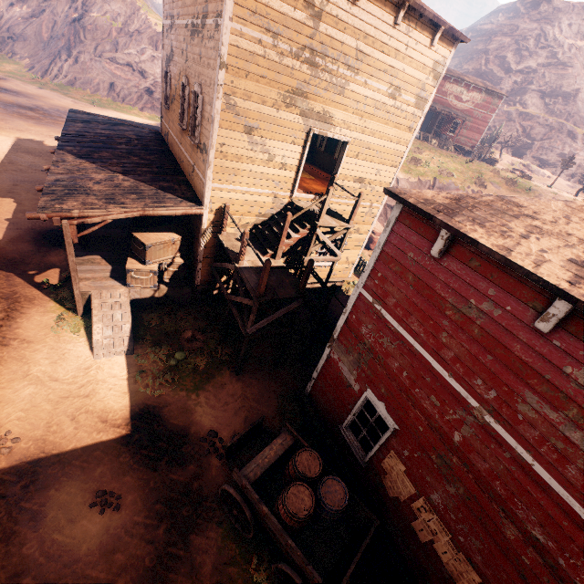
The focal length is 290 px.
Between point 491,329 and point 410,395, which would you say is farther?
point 410,395

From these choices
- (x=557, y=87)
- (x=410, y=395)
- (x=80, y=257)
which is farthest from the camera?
(x=557, y=87)

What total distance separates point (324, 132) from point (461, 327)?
319 inches

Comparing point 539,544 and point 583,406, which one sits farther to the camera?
point 539,544

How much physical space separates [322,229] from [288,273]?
13.5 feet

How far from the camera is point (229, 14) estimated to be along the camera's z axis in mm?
7078

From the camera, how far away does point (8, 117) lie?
24.1m

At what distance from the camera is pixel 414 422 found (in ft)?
18.1

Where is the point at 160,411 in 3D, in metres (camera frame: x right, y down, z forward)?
(-3.70, 3.35, 8.20)

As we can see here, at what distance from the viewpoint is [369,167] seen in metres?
11.8

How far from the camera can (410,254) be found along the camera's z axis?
5371 millimetres

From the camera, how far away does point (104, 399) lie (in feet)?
26.3

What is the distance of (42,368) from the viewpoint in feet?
27.1

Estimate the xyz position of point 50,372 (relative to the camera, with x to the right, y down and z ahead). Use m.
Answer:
(-6.79, 2.27, 8.21)

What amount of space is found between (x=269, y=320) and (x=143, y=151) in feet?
34.6

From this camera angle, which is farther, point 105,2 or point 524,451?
point 105,2

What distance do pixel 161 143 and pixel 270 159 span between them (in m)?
8.26

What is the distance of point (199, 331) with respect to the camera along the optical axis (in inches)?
432

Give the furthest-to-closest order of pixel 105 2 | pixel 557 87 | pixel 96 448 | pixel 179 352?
1. pixel 557 87
2. pixel 105 2
3. pixel 179 352
4. pixel 96 448

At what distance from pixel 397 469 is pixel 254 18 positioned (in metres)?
11.0

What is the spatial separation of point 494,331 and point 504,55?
80.6m

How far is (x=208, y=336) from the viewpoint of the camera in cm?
1083

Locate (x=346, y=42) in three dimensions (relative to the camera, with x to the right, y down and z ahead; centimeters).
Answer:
(160, -736, 861)
